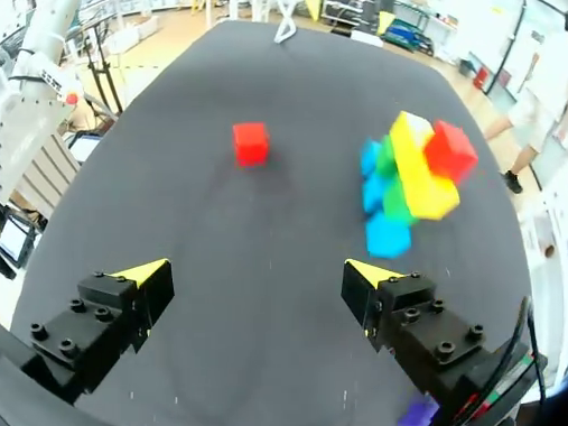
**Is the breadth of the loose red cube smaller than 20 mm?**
Nope.

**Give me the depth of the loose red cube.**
Approximately 228 mm.

